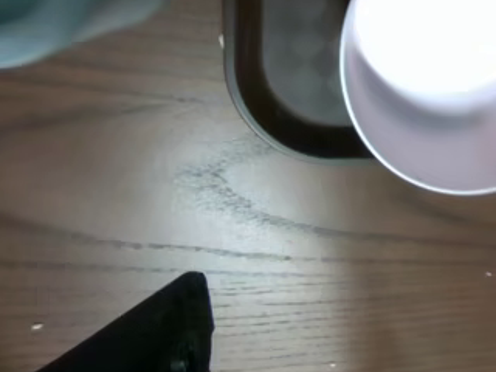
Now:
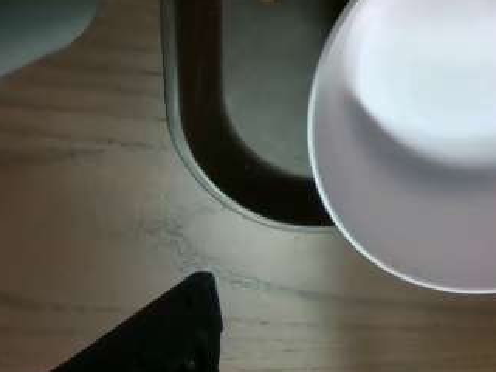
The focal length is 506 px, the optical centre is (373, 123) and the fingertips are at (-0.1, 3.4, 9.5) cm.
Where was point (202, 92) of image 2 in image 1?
[247, 51]
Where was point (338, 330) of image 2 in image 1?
[349, 265]
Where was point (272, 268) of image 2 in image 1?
[293, 207]
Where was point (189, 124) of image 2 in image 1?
[238, 75]
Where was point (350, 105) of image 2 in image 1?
[362, 64]
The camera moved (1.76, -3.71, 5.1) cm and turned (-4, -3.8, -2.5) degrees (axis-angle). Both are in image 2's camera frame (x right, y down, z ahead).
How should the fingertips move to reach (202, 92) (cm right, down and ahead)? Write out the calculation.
Same point in image 1: (247, 51)
Lens distortion: small
Corrected for the turn = (247, 51) rotated by (4, 3.8, 2.5) degrees = (285, 11)
Parallax in x = 285 − 202 = 83 px
Pixels from centre = 285 − 373 = -88 px
Depth = (focal length × move right − pixels from centre × move ahead) ÷ parallax = (506 × 1.76 − (-88) × 5.1) ÷ 83 = (890.56 − (-448.8)) ÷ 83 = 1339.36 ÷ 83 = 16.1 cm
Right of the camera = (x − centre x) × depth ÷ focal length = (202 − 373) × 16.1 ÷ 506 = -5.4 cm
Down from the camera = (y − centre y) × depth ÷ focal length = (92 − 123) × 16.1 ÷ 506 = -1.0 cm
Offset = (right, down, depth) − fingertips = (-5.4, -1.0, 16.1) − (-0.1, 3.4, 9.5) = (-5.3, -4.4, 6.6) cm
Is that point where the fingertips would close? no
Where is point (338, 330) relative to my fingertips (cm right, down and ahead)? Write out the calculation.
Same point in image 1: (349, 265)
Lens distortion: small
Corrected for the turn = (349, 265) rotated by (4, 3.8, 2.5) degrees = (377, 227)
Parallax in y = 227 − 330 = -103 px
Pixels from centre = 227 − 123 = 104 px
Depth = (focal length × move down − pixels from centre × move ahead) ÷ parallax = (506 × (-3.71) − 104 × 5.1) ÷ (-103) = (-1877.26 − 530.4) ÷ (-103) = -2407.66 ÷ (-103) = 23.4 cm
Right of the camera = (x − centre x) × depth ÷ focal length = (338 − 373) × 23.4 ÷ 506 = -1.6 cm
Down from the camera = (y − centre y) × depth ÷ focal length = (330 − 123) × 23.4 ÷ 506 = 9.6 cm
Offset = (right, down, depth) − fingertips = (-1.6, 9.6, 23.4) − (-0.1, 3.4, 9.5) = (-1.5, 6.2, 13.9) cm
Is that point where the fingertips would close? no
